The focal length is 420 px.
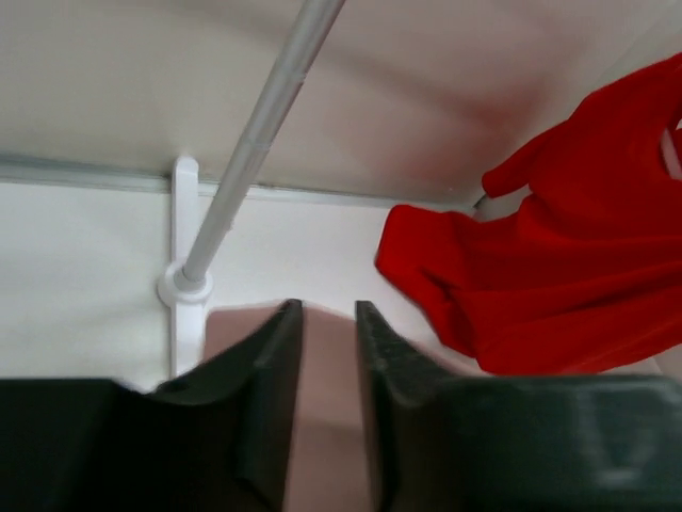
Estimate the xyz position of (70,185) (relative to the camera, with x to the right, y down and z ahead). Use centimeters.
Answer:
(-32.3, -9.1, 48.8)

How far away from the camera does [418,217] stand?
73.4cm

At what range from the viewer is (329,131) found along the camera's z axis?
0.60 meters

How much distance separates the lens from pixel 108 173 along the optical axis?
0.52 metres

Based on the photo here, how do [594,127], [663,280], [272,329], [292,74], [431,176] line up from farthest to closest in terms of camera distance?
1. [431,176]
2. [594,127]
3. [663,280]
4. [292,74]
5. [272,329]

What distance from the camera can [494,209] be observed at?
2.603 feet

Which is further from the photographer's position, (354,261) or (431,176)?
(431,176)

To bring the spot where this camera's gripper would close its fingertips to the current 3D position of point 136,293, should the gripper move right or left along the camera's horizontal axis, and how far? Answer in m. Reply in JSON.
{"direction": "left", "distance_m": 0.225}

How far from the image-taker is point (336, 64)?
19.88 inches

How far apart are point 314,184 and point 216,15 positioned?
1.009 feet

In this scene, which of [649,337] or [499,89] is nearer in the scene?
[649,337]

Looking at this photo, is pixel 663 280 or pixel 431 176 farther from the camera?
pixel 431 176

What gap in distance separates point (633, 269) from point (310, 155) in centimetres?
43.7

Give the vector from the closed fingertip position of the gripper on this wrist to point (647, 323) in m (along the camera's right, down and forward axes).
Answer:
(0.297, 0.043, 0.246)

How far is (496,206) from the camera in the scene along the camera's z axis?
0.79 m

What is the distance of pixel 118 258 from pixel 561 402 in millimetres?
517

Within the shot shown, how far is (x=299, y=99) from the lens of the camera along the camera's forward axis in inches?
21.03

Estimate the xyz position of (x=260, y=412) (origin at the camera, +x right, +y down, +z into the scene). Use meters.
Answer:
(-0.016, 0.029, 0.080)

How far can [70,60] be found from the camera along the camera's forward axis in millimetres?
408

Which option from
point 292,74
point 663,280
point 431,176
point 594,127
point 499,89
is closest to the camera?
point 292,74

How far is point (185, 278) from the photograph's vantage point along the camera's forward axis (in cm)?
45.1

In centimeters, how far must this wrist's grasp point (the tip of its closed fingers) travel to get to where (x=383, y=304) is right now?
47.8

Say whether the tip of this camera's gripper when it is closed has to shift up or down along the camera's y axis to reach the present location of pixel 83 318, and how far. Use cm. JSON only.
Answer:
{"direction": "down", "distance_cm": 4.2}

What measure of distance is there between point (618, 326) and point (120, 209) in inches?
22.38

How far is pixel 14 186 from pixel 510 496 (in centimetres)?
58.0

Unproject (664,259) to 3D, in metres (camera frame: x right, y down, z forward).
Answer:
(0.310, -0.002, 0.399)

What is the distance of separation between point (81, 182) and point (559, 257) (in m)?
0.59
